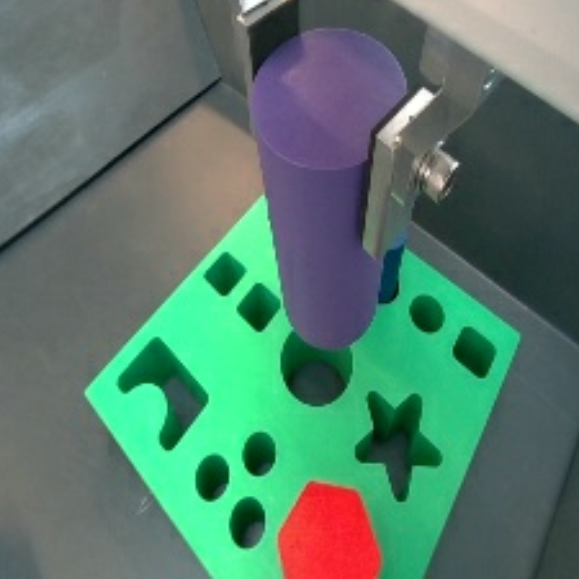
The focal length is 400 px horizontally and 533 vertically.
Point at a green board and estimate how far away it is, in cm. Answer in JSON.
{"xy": [209, 402], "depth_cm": 27.8}
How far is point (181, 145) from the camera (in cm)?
48.0
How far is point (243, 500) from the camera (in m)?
0.25
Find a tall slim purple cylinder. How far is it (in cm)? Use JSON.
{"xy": [317, 101], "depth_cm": 12.8}
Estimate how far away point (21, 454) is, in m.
0.31
